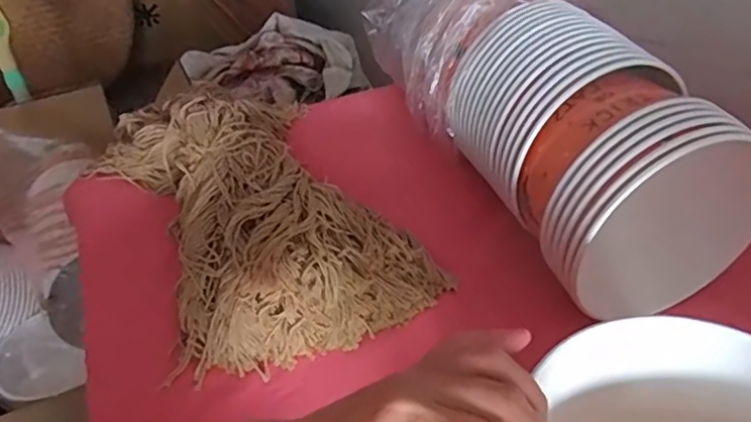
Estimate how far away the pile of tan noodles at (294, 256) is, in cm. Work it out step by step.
Edge pixels: (163, 383), (453, 288)
Physical size ≈ 27.5 cm
Apparent size = sqrt((453 - 163)^2 + (383 - 288)^2) = 305 px
Focal length ≈ 600 px
Distance = focal length * physical size / apparent size = 600 * 27.5 / 305 = 54.1 cm
